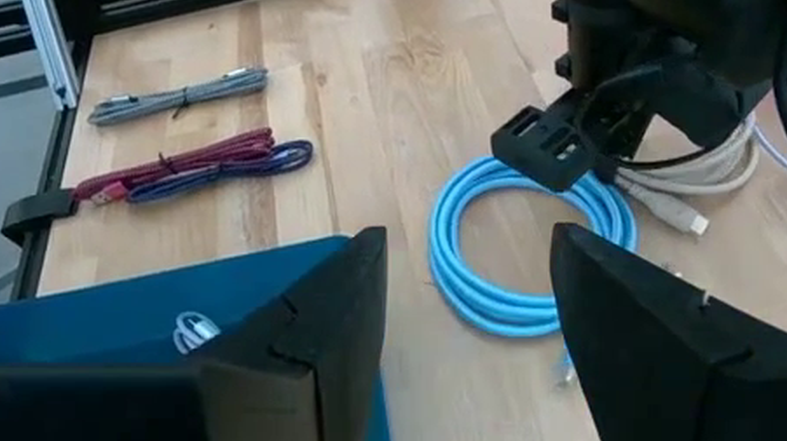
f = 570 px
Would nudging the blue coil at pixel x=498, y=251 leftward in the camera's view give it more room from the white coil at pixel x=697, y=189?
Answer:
yes
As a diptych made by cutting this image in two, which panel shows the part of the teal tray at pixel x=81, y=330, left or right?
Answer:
left
